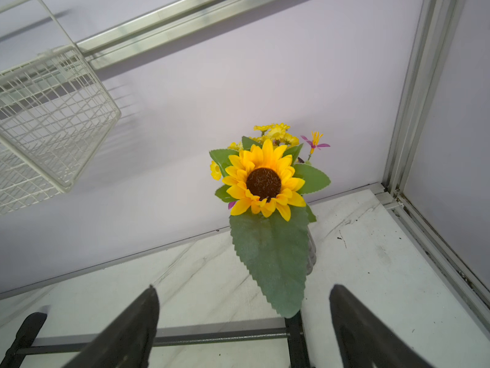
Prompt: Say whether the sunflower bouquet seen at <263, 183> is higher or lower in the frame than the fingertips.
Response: Higher.

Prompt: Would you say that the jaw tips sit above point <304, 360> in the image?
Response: Yes.

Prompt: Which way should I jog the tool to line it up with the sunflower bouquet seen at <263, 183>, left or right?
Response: Right.

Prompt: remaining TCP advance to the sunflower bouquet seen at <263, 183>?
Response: 12.1 cm.

